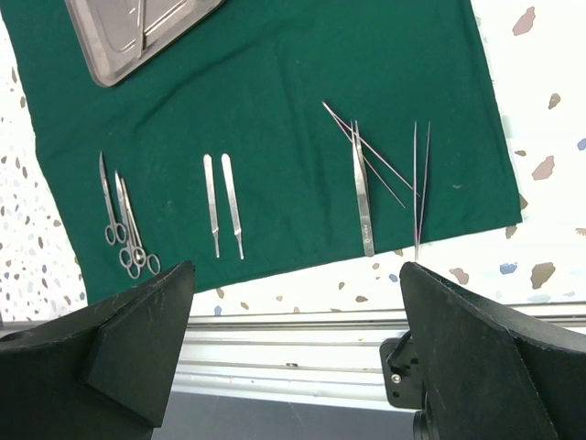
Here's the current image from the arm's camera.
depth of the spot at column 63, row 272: 23.0 inches
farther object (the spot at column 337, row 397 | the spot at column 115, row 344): the spot at column 337, row 397
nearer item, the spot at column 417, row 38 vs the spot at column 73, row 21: the spot at column 417, row 38
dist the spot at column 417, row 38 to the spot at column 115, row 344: 13.3 inches
